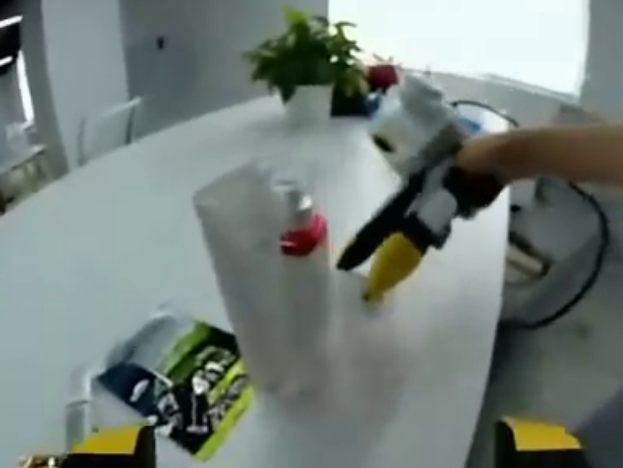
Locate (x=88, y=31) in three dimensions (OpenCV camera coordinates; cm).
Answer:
(-162.5, -157.6, 181.7)

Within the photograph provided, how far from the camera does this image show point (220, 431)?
22.2 centimetres

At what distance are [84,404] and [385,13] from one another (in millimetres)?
2405

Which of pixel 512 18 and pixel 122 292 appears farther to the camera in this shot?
pixel 512 18

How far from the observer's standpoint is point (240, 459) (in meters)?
0.205

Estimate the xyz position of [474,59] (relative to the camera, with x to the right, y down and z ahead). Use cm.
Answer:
(101.3, -114.1, 179.6)

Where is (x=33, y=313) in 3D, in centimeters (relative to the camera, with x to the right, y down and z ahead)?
(-38.1, 9.2, 34.4)

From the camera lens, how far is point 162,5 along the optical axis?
2331 mm

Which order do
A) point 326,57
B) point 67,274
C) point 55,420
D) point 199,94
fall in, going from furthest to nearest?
point 199,94, point 326,57, point 67,274, point 55,420

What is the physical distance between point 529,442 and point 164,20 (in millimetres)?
3342

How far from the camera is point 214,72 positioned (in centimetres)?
254.9

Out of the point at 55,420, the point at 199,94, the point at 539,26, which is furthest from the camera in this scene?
the point at 199,94

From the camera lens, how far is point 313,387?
259 mm

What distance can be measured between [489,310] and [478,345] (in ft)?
0.184

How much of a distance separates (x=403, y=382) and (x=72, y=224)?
653 millimetres

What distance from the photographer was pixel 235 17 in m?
2.235

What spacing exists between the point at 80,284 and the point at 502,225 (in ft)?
2.053

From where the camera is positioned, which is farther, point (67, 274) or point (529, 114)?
point (529, 114)

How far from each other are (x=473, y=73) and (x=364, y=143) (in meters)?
1.582

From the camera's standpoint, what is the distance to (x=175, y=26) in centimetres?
241.2

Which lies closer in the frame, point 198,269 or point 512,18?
point 198,269

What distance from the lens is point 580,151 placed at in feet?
0.761

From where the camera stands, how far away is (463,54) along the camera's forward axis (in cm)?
181.4
